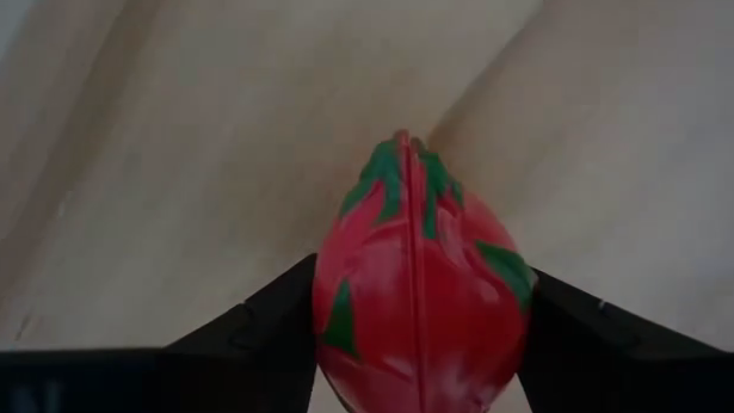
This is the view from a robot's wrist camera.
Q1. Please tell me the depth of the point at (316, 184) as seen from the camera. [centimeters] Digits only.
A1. 11.6

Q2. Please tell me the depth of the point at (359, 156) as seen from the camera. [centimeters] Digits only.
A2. 11.6

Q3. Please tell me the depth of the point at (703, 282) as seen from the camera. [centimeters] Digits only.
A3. 15.6

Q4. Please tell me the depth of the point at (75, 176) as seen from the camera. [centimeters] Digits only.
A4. 10.4

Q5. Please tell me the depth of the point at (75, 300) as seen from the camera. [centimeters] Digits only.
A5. 11.4

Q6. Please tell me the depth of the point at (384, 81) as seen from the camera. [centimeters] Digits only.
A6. 11.0

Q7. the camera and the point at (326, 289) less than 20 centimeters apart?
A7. Yes

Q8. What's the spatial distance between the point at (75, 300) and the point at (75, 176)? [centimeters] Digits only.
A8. 3.8

